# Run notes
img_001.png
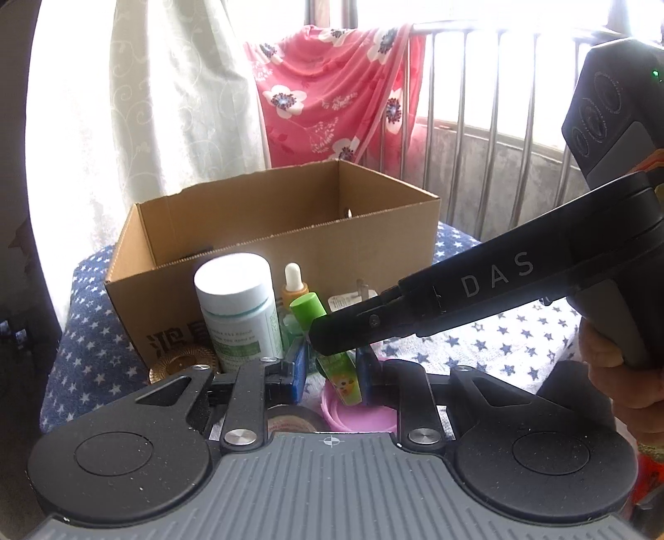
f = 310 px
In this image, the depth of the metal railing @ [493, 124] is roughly 88 cm.
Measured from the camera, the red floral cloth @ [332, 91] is 126 cm away.
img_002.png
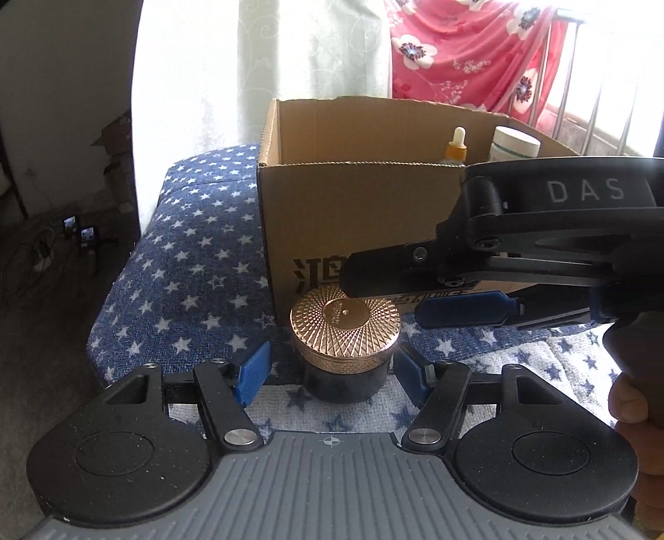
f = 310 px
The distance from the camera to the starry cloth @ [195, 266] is 24 cm.
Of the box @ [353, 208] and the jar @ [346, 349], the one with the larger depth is the box.
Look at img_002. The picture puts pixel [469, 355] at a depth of 19 cm.
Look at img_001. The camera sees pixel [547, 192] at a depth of 79 cm.
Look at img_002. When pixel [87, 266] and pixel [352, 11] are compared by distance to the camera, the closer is pixel [352, 11].
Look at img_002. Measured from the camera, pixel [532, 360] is 18 cm away.
